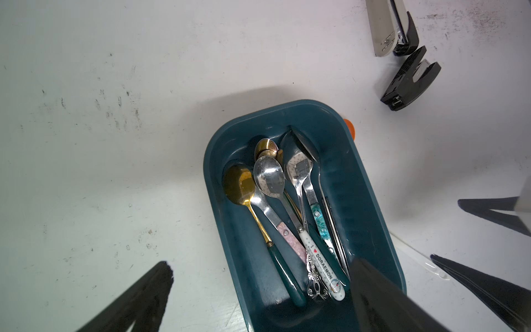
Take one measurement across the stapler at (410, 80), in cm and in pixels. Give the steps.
Physical span: about 9.3 cm
Edges: (388, 106), (427, 61)
Span in pixels = sqrt((427 - 388)^2 + (106 - 61)^2) = 60 px
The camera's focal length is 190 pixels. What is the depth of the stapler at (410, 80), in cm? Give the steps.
Depth = focal length * physical span / span in pixels = 190 * 9.3 / 60 = 29.5 cm
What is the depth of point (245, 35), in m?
0.285
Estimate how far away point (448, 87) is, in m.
0.333
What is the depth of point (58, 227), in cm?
20.9
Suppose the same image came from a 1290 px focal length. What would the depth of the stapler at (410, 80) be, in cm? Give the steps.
Depth = focal length * physical span / span in pixels = 1290 * 9.3 / 60 = 200.0 cm
